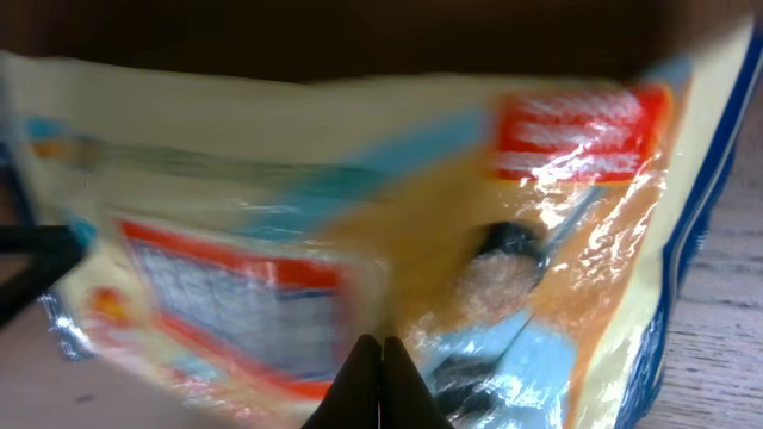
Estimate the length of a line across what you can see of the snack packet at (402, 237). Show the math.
Real size: about 19.6 cm
Endpoints: (89, 252), (702, 223)
Size in the image = sqrt((702 - 89)^2 + (252 - 223)^2) = 614 px
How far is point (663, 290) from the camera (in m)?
0.10
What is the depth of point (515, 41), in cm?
9.6
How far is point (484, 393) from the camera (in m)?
0.12
